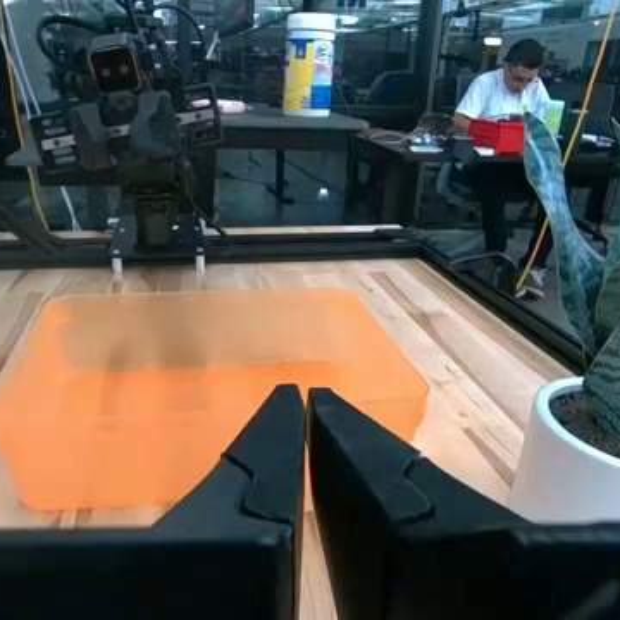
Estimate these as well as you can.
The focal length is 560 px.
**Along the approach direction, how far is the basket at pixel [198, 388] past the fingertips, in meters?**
About 0.310m along the axis.

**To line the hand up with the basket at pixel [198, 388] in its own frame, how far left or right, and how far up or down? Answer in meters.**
It's 0.059m left and 0.164m down.

